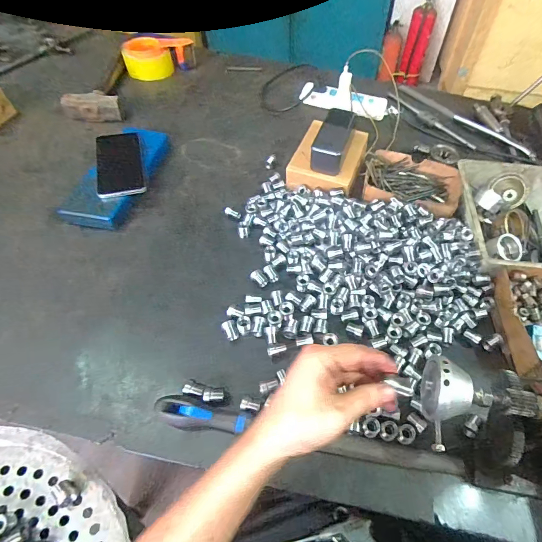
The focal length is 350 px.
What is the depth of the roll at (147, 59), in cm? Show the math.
Opposite edges: (122, 58), (172, 58)
True size across the view: about 12.7 cm
Size in pixels = 172 - 122 = 50 px
Distance = focal length * true size / size in pixels = 350 * 12.7 / 50 = 88.9 cm
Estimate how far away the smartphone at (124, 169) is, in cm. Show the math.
Opposite edges: (121, 133), (121, 196)
True size across the view: about 11.5 cm
Size in pixels = 196 - 133 = 63 px
Distance = focal length * true size / size in pixels = 350 * 11.5 / 63 = 63.9 cm
